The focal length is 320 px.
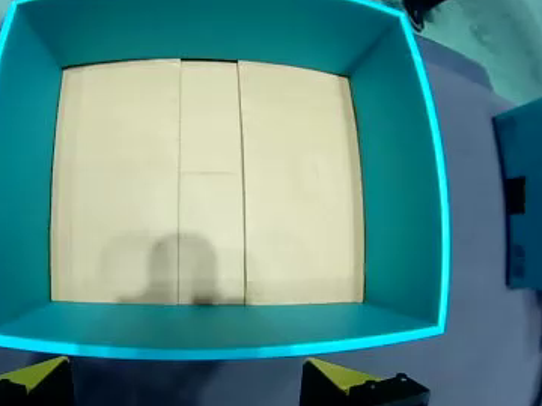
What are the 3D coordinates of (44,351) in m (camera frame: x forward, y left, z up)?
(0.151, 0.144, -0.094)

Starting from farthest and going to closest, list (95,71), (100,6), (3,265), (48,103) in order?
(95,71)
(48,103)
(100,6)
(3,265)

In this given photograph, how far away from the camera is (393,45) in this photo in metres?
0.283

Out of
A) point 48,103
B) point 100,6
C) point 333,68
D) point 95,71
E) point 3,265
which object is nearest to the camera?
point 3,265

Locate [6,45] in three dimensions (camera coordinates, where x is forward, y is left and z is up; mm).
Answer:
(173, 204, 146)

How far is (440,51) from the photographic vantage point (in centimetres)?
46.5

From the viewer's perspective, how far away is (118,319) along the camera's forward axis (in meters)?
0.227

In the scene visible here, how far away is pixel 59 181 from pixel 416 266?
367 mm

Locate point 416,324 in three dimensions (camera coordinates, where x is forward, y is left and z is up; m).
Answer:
(0.238, -0.129, -0.095)

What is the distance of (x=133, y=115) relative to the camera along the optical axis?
1.036 feet

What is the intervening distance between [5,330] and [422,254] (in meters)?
0.346

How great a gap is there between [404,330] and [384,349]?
0.566 feet

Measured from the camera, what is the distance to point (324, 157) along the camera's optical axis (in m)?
0.362

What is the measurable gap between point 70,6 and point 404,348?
54.2 cm

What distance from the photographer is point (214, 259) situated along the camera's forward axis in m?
0.317

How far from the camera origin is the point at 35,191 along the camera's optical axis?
0.813 feet

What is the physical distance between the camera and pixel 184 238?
1.025ft

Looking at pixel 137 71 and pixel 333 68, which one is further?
pixel 333 68

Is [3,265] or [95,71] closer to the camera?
[3,265]

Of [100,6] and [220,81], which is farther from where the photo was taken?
[220,81]

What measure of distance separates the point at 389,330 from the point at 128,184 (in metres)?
0.281

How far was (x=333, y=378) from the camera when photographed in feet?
0.285

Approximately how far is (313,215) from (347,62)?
192 mm
